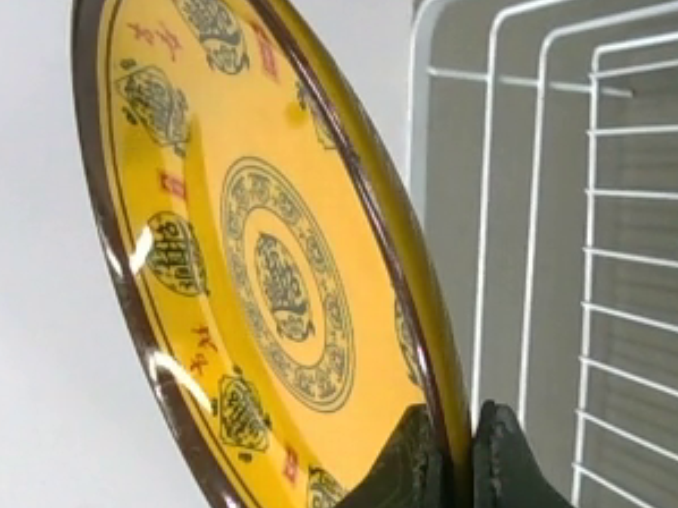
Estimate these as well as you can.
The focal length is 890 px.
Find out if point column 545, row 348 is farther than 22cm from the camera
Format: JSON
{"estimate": true}
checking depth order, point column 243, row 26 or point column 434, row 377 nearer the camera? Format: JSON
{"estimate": "point column 434, row 377"}
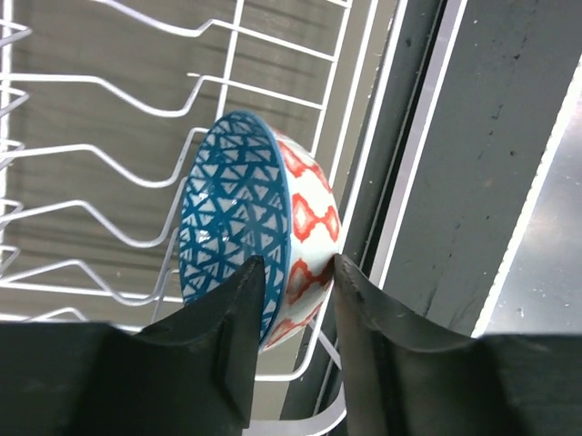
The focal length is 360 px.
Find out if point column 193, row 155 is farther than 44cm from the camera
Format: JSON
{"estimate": false}
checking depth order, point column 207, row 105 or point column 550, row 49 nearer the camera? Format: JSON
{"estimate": "point column 207, row 105"}
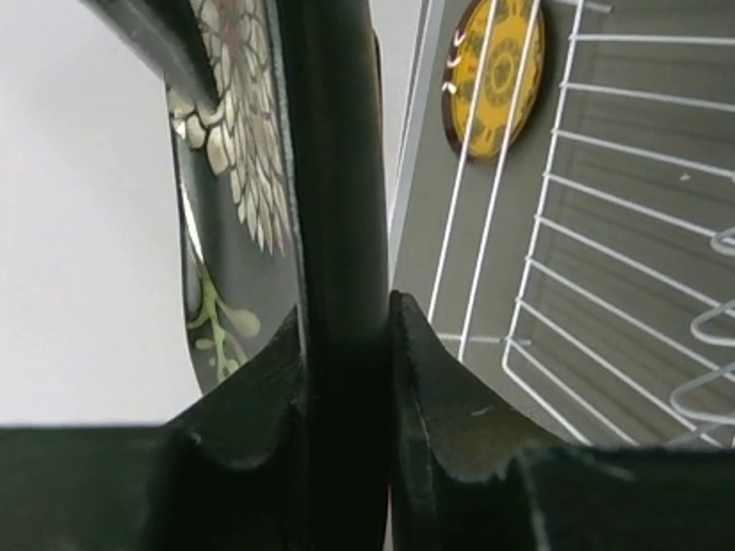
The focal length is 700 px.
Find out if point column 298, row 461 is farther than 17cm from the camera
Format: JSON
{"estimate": false}
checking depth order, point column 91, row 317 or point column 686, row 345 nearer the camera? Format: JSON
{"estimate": "point column 686, row 345"}
